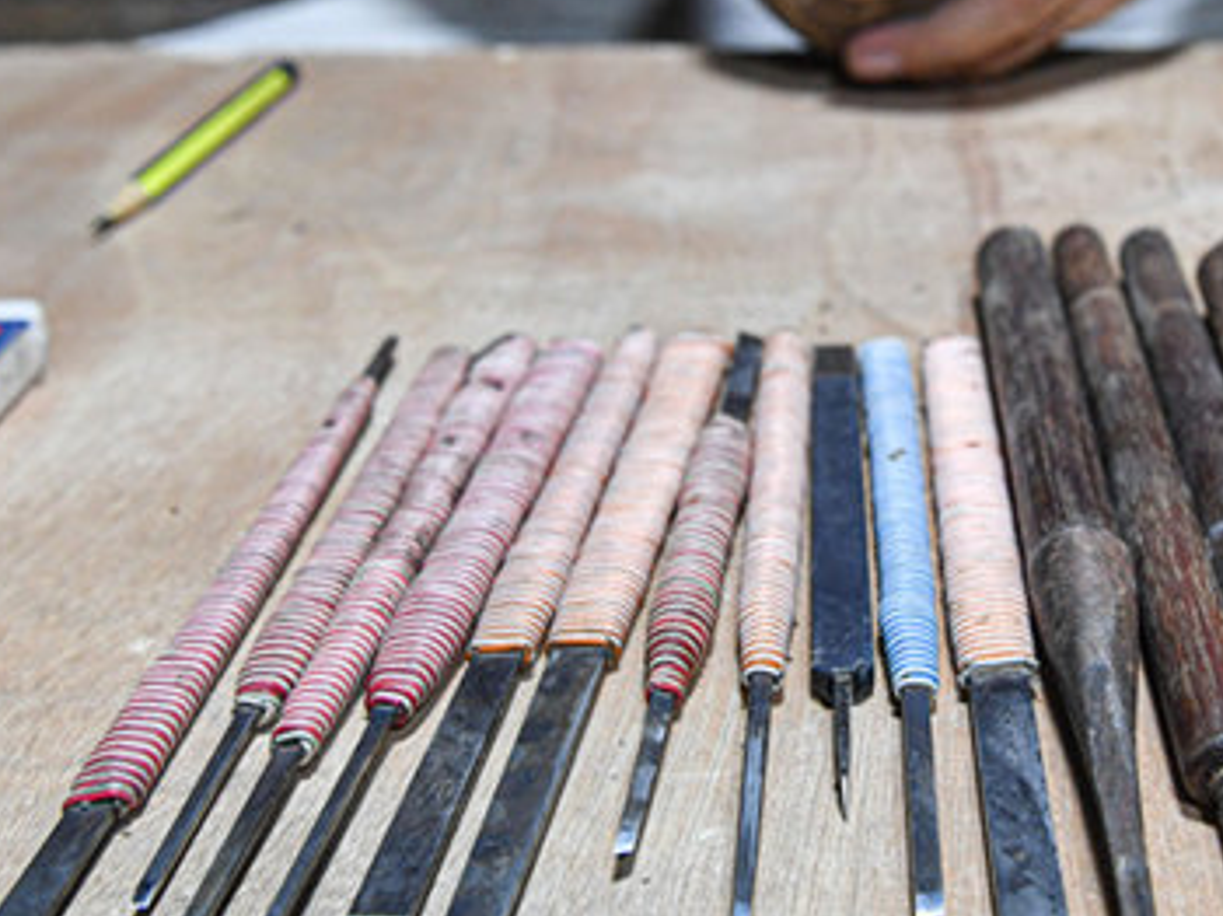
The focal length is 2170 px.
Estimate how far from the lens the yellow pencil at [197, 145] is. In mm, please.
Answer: About 571 millimeters.
